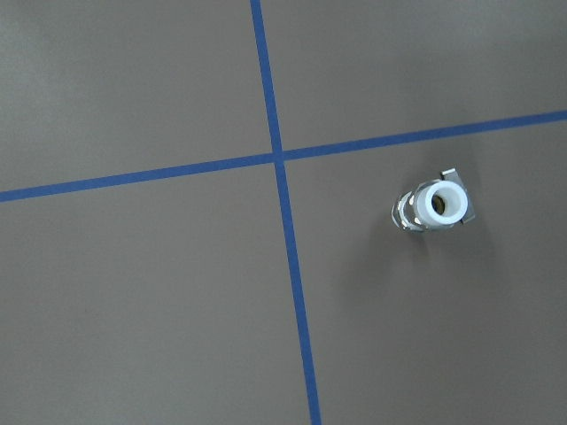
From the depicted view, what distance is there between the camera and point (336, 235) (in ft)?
1.339

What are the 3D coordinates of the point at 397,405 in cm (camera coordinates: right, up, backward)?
(11.1, -18.7, -40.1)

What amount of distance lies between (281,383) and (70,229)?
256mm

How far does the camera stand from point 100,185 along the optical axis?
0.407 m

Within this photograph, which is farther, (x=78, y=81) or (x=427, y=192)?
(x=78, y=81)

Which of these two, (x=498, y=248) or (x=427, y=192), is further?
(x=498, y=248)

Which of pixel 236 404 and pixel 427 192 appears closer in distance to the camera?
pixel 427 192

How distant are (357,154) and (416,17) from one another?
155 millimetres

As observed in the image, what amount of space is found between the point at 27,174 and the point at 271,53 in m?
0.271

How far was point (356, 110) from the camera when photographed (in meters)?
0.414

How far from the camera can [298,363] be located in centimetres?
40.1

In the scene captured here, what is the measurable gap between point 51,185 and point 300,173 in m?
0.247

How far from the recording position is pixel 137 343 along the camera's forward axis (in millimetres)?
400

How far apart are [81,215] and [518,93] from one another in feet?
1.493

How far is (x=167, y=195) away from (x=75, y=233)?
0.097m

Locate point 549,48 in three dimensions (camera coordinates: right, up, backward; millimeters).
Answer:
(273, 171, -420)

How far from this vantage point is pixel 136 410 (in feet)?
1.302

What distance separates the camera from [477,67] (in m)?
0.418

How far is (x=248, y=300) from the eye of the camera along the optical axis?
1.323 feet

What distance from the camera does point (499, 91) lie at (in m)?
0.417

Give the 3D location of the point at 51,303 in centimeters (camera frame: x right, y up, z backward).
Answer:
(-22.6, -8.7, -40.1)
